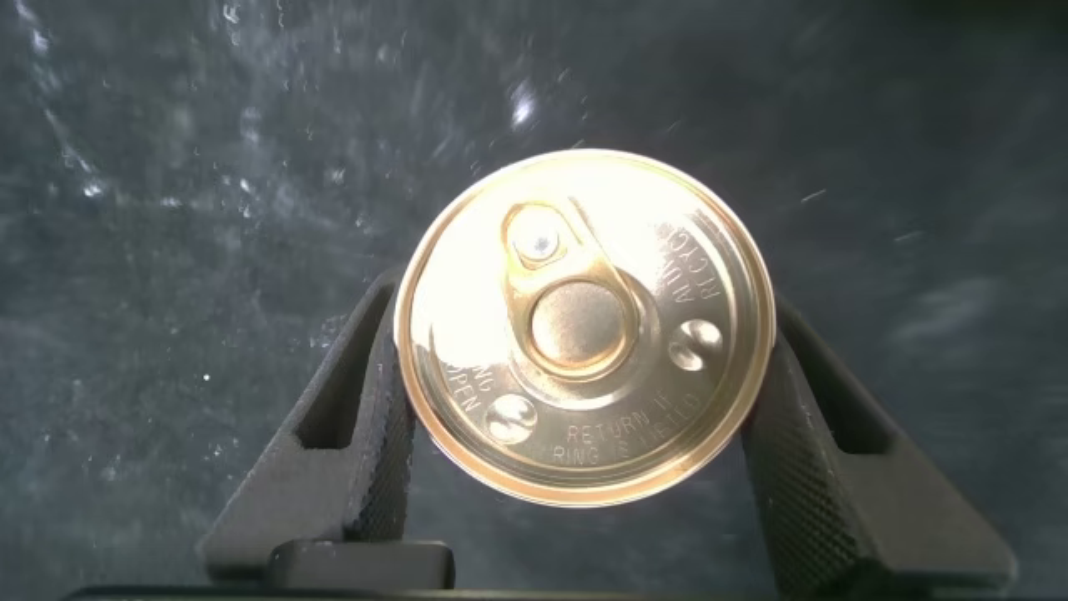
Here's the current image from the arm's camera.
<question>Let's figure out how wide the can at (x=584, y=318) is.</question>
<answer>Roughly 6.8 centimetres</answer>
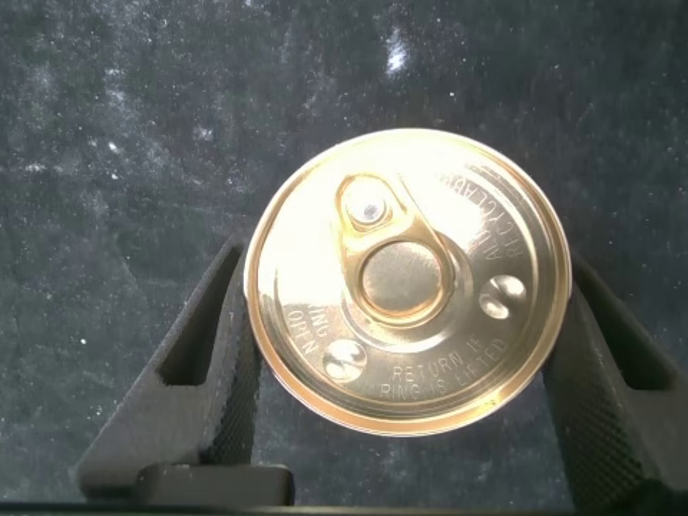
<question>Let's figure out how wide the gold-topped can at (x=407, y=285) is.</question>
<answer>Roughly 6.8 centimetres</answer>
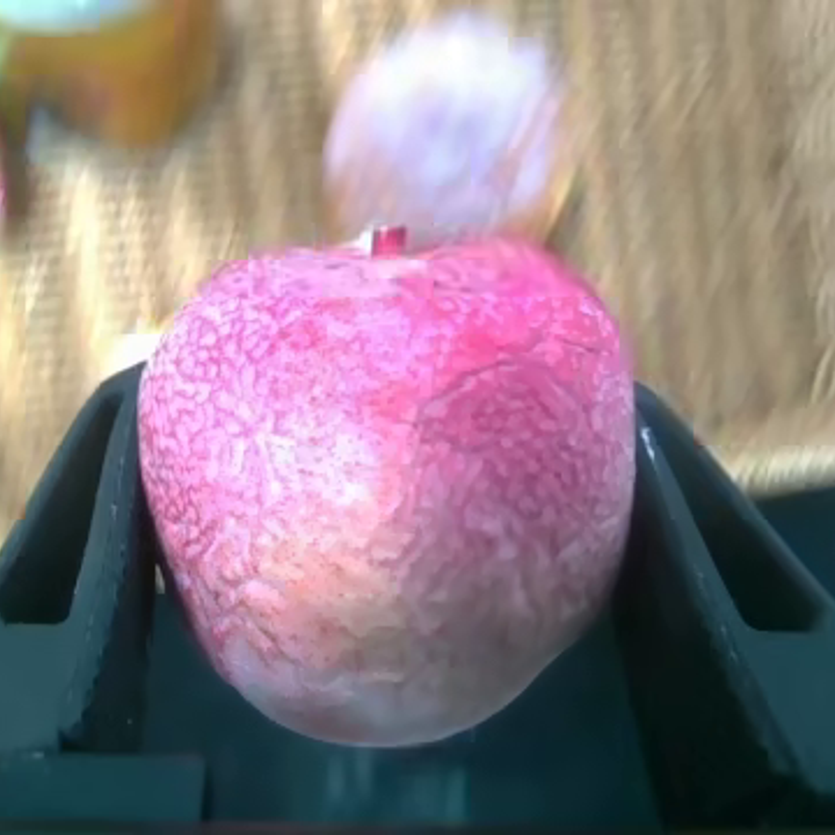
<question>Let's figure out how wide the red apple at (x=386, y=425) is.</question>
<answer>Roughly 6.1 centimetres</answer>
